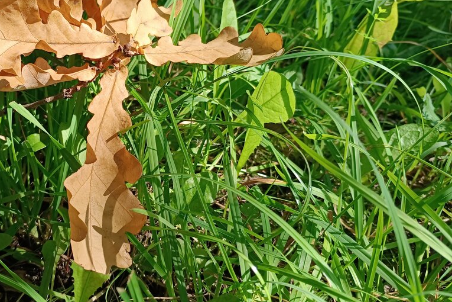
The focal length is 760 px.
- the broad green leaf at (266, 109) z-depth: 36.1 cm.
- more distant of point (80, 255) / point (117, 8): Point (117, 8).
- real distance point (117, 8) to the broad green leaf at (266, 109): 9.2 cm.
